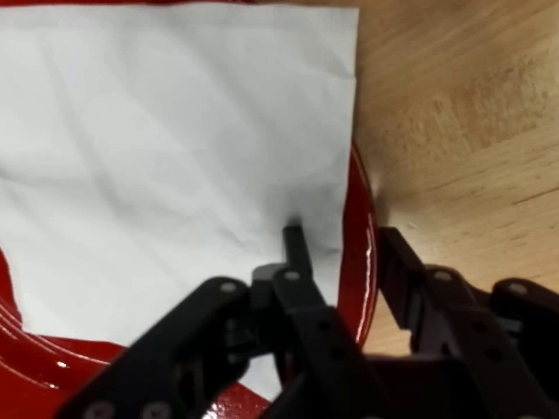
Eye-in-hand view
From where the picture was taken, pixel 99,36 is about 150 millimetres away.
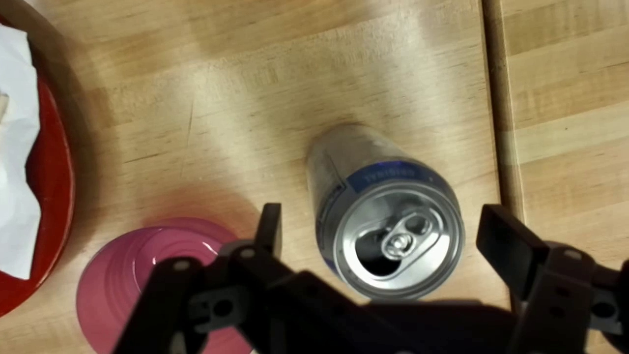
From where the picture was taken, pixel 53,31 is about 227 millimetres away.
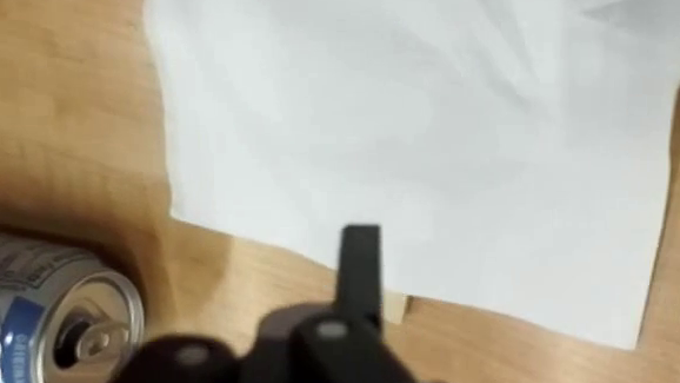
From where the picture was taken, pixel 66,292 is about 303 millimetres away.
